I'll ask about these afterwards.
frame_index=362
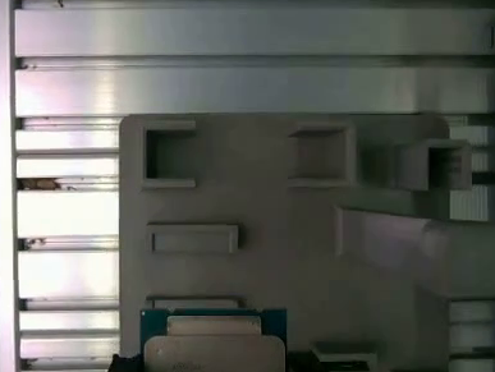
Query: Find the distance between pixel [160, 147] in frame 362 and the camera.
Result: Approx. 32.4 cm
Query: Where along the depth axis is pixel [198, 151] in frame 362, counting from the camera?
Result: Approx. 32.7 cm
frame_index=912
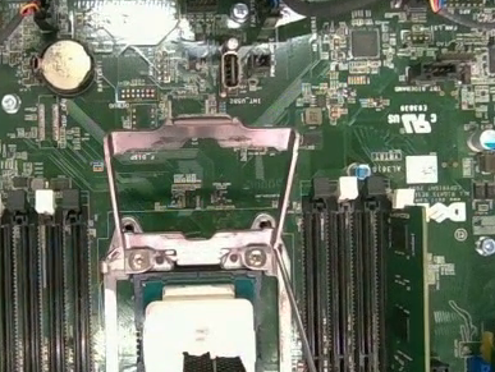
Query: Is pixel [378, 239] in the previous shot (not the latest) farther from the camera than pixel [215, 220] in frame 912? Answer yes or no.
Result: Yes
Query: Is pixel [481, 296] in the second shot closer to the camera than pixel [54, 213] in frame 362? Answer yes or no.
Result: Yes
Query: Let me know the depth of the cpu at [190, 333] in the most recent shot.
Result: Approx. 19.9 cm
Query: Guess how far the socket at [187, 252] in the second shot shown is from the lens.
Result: Approx. 20.3 cm
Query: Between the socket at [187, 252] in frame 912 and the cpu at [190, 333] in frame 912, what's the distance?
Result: Approx. 3.2 cm
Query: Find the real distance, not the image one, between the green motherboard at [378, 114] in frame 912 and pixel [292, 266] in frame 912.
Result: Approx. 7.3 cm
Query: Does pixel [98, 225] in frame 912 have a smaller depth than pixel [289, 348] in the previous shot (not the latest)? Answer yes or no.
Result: Yes
